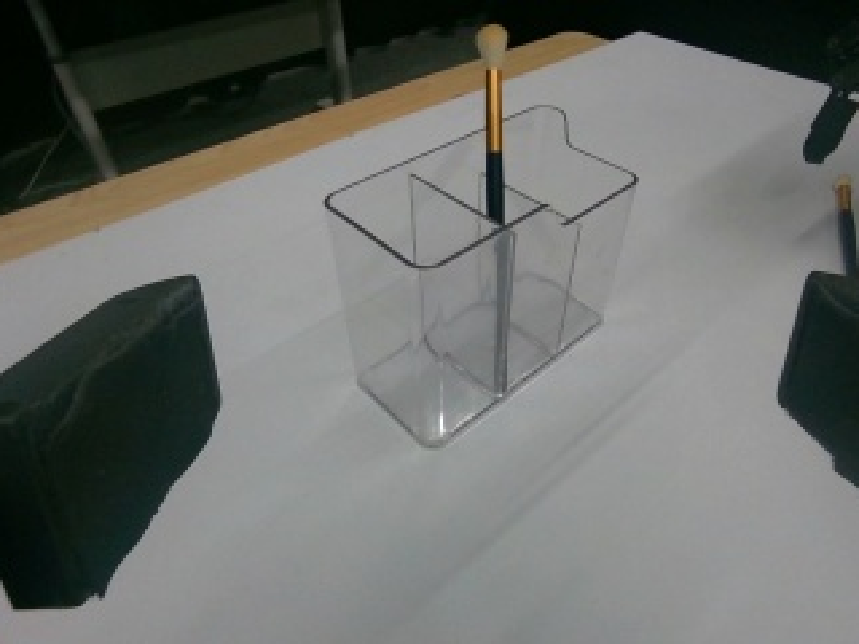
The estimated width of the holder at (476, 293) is 13 centimetres.
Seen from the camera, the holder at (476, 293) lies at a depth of 21 centimetres.
